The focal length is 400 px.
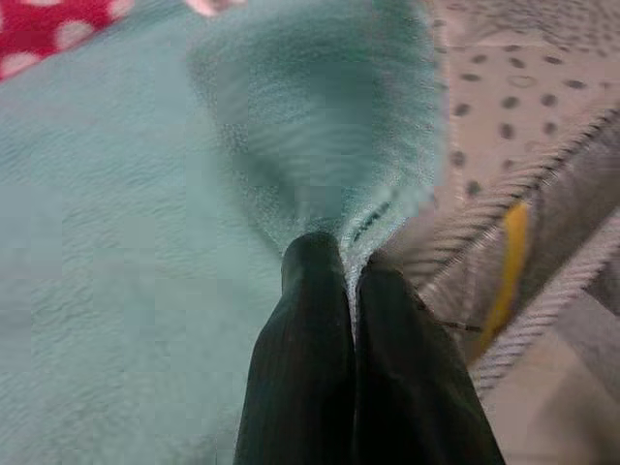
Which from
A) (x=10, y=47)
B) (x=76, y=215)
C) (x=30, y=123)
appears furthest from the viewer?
(x=10, y=47)

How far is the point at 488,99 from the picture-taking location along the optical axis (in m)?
0.157

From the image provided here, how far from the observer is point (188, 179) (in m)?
0.125

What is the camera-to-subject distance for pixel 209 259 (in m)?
0.115

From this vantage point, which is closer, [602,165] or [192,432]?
[192,432]

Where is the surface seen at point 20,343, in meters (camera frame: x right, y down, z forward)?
(-0.074, 0.028, 0.098)

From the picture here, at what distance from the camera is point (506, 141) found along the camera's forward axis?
0.470ft

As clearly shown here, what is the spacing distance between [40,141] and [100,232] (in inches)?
2.26

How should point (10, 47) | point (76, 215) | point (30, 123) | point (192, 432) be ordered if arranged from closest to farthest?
point (192, 432) < point (76, 215) < point (30, 123) < point (10, 47)

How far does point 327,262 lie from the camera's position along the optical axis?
86 mm

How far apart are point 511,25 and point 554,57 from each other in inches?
1.14

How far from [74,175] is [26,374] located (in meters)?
0.064

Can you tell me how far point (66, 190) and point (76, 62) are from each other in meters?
0.075

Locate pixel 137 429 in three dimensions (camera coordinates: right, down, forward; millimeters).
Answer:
(-41, 45, 89)

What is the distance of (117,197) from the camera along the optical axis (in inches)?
4.81

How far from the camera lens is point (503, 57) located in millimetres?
175

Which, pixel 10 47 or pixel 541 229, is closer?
pixel 541 229

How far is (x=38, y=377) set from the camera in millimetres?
96

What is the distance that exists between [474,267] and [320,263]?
0.059 meters

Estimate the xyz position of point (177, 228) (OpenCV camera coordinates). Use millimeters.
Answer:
(-41, -1, 116)

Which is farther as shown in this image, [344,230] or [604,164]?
[604,164]

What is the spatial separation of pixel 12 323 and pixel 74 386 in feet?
0.087

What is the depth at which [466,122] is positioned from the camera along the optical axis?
0.479 feet
